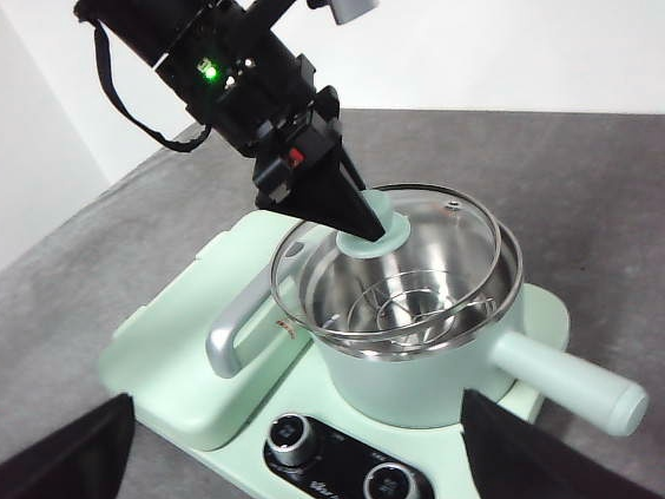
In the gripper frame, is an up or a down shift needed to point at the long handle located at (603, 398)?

Down.

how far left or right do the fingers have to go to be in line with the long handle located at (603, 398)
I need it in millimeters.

Right 162 mm.

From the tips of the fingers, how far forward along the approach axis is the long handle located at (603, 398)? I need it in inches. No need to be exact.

About 5 in.

